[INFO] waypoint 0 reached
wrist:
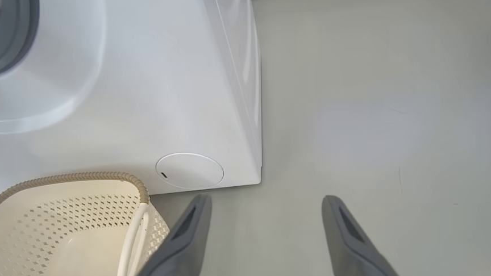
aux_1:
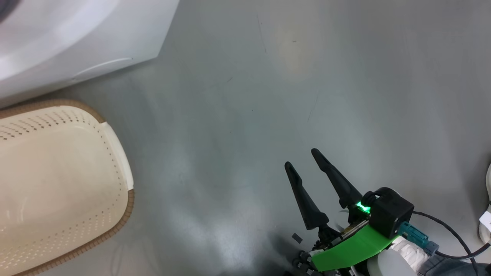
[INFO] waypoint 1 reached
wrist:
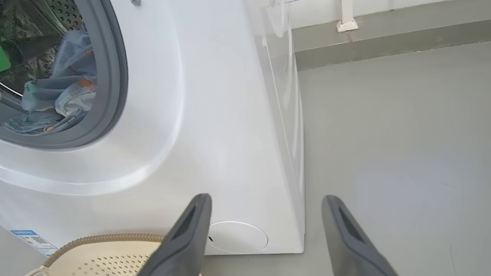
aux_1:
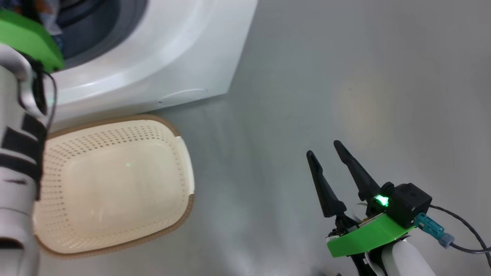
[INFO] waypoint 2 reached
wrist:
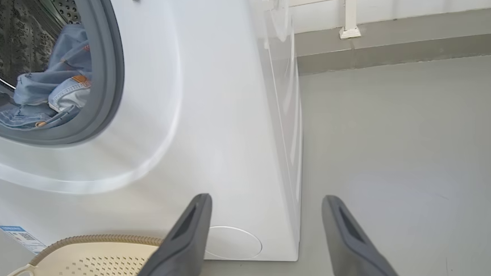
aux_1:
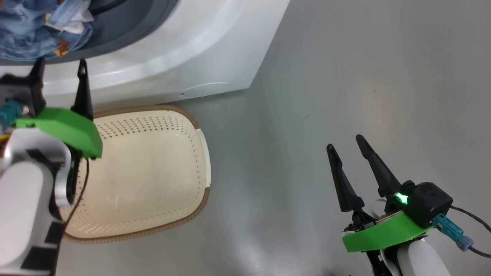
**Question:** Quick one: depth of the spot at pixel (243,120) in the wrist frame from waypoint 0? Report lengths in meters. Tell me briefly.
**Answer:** Approximately 0.369 meters.

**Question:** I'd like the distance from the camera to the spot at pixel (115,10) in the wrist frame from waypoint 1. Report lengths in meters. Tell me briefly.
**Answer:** Approximately 0.259 meters.

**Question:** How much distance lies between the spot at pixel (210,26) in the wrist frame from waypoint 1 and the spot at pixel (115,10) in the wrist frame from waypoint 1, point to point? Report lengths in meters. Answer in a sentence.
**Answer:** That's roughly 0.094 meters.

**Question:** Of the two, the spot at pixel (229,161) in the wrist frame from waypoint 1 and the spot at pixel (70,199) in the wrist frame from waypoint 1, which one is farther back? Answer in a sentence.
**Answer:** The spot at pixel (70,199) in the wrist frame from waypoint 1 is deeper.

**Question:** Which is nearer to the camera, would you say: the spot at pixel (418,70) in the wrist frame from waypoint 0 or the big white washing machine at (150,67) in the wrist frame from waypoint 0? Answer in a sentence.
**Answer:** The big white washing machine at (150,67) in the wrist frame from waypoint 0 is closest.

